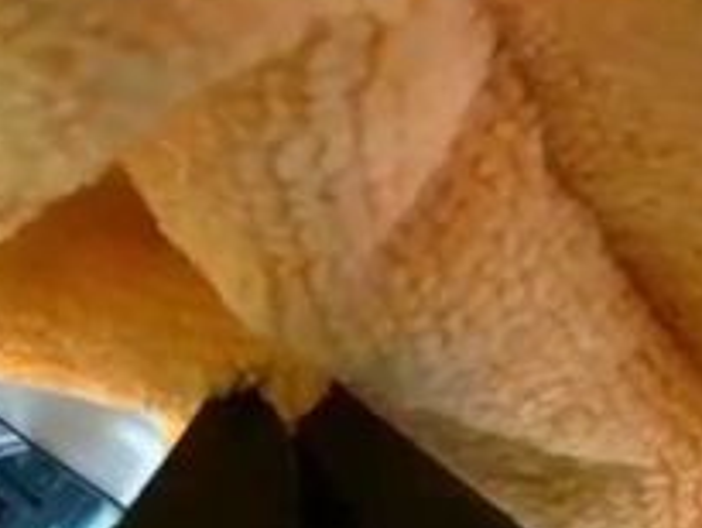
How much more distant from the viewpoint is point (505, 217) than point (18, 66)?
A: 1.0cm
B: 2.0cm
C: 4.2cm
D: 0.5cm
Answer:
B: 2.0cm
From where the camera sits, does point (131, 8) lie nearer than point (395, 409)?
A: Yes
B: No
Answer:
A: Yes
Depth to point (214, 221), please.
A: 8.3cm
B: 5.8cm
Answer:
A: 8.3cm
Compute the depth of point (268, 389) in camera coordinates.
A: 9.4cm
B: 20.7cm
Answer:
A: 9.4cm
